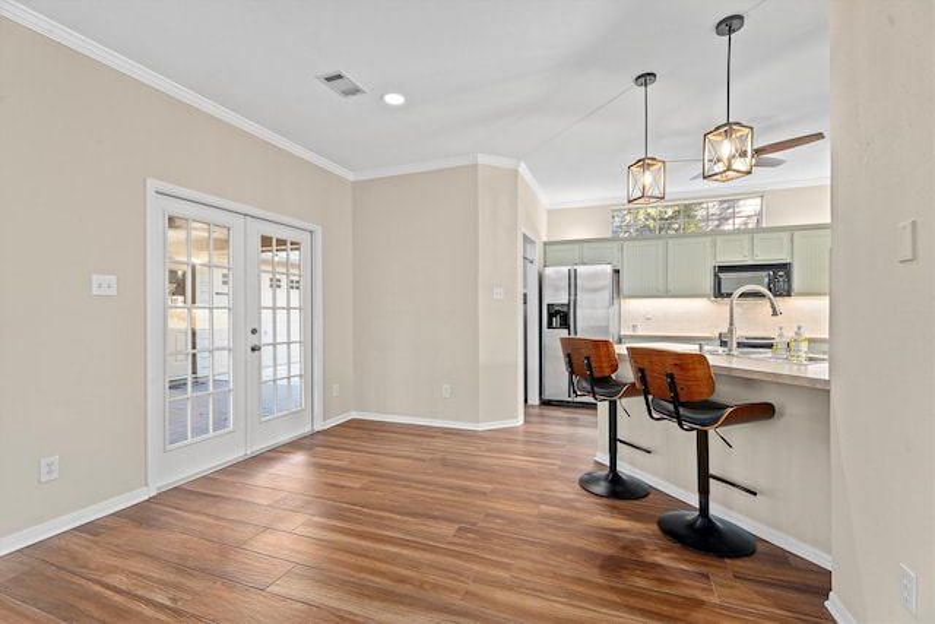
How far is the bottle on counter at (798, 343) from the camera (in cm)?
256.4
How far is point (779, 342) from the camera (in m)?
2.848
